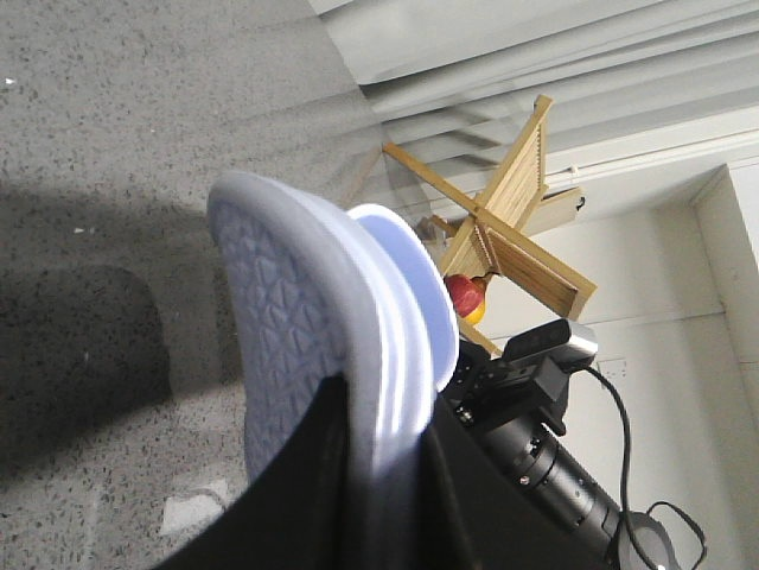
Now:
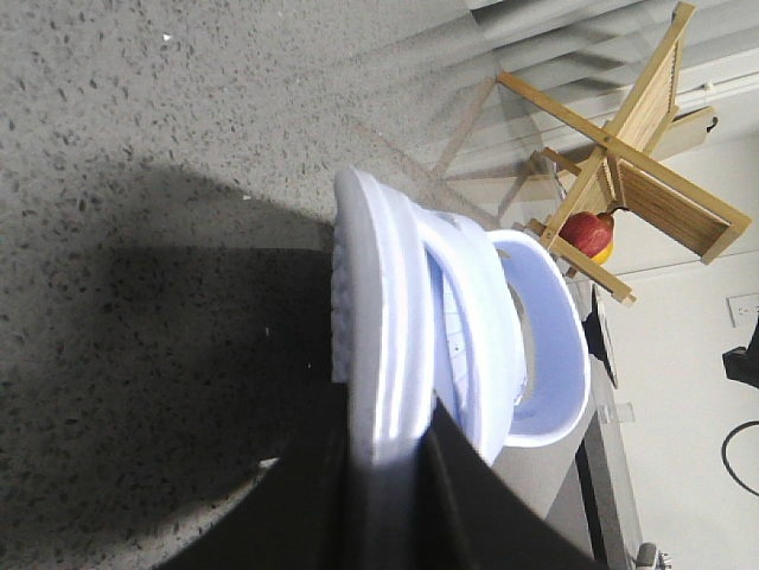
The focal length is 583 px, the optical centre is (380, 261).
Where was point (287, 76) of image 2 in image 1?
[140, 125]
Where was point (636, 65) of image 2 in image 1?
[509, 147]
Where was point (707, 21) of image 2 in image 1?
[567, 114]
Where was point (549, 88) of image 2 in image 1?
[433, 161]
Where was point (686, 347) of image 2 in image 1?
hidden
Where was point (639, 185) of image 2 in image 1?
[506, 252]
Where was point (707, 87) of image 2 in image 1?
[573, 170]
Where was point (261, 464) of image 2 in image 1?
[65, 481]
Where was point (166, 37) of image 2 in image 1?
[9, 81]
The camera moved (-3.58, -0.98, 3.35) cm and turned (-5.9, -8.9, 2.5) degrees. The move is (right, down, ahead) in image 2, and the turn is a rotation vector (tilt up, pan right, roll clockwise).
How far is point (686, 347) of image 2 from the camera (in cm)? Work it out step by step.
Match in image 1: hidden, so can't triangulate
Depth ≈ 181.1 cm
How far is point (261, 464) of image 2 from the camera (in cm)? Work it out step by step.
Match in image 1: (65, 481)
Lens distortion: small
With the camera's turn undone = (65, 481) rotated by (5.9, 8.9, -2.5) degrees = (189, 413)
Disparity in x = 189 - 261 = -72 px
Pixels from centre = 189 - 380 = -191 px
Depth = (focal length · move right - pixels from centre · move ahead) / disparity = (583 · (-3.58) - (-191) · 3.35) / (-72) = (-2087.14 - (-639.85)) / (-72) = -1447.29 / (-72) = 20.1 cm
